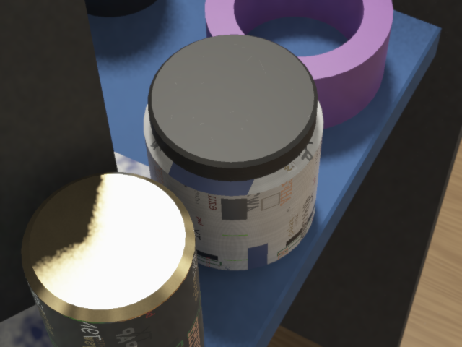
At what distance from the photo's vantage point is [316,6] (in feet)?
2.054

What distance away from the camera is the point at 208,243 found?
0.508 meters

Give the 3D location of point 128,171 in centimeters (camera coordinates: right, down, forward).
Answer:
(-5.9, -0.1, 57.1)

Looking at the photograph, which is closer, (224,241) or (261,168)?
(261,168)

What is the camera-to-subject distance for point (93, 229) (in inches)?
16.58

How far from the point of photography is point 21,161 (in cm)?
43.0

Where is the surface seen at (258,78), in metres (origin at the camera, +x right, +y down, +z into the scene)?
(0.013, -0.046, 0.481)

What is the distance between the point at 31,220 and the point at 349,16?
26.8 cm

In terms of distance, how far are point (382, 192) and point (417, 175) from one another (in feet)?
0.203

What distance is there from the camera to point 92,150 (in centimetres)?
45.1

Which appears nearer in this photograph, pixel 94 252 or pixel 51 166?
pixel 94 252

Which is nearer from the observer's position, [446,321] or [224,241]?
[224,241]

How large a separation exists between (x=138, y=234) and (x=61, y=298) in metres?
0.042

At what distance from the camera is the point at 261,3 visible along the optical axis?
61.9 cm

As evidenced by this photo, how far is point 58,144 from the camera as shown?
0.436 m

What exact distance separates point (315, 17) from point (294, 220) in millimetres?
178

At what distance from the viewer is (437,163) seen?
945mm
